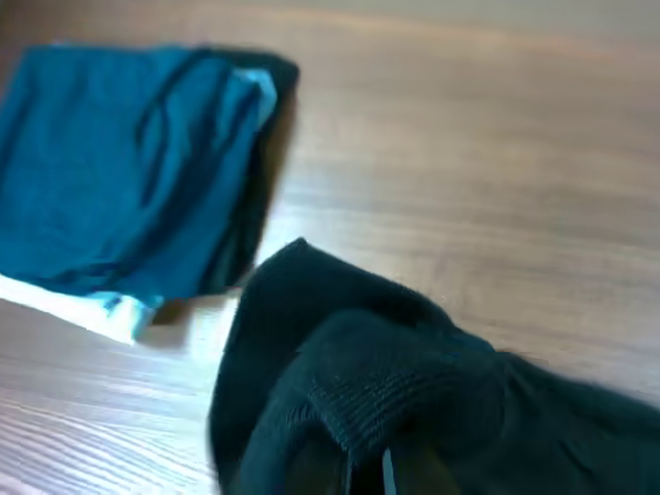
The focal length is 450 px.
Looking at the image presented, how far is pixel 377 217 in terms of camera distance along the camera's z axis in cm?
46.0

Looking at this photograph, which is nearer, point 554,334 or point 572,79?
point 554,334

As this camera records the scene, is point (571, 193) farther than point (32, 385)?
No

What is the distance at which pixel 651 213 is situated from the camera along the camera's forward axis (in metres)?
0.41

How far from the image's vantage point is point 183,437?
44.0 cm

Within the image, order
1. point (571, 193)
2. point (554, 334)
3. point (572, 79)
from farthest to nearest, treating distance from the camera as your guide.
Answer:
point (572, 79) → point (571, 193) → point (554, 334)

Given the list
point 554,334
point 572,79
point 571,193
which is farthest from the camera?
point 572,79

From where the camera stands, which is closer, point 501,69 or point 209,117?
point 209,117

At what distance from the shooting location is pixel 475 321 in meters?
0.41

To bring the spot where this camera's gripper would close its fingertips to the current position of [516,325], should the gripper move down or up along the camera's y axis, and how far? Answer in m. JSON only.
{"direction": "down", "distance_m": 0.039}

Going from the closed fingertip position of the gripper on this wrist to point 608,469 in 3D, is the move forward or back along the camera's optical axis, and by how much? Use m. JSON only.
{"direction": "forward", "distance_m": 0.229}

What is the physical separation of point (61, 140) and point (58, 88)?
5.9cm

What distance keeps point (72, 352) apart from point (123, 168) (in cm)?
20.2

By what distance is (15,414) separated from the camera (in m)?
0.48

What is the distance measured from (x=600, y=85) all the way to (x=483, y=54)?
0.13 m

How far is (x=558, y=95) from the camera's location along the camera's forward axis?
1.494 feet

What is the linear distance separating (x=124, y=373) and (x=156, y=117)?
0.26m

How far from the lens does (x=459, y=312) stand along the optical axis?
0.42 meters

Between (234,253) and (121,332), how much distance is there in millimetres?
121

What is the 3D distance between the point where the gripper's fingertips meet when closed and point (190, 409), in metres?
0.40

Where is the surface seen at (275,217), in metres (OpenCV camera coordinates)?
(-0.056, -0.031, 0.482)

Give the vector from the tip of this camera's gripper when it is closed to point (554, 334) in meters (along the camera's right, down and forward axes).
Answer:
(0.201, 0.048, 0.302)

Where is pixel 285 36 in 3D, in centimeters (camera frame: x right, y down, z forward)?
(-5.2, -25.4, 54.2)

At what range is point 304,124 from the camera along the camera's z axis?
0.51 m

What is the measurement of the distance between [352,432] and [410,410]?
1.2 cm

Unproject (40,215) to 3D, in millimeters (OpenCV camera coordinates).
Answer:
(-274, -31, 451)

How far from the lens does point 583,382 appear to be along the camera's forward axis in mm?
381
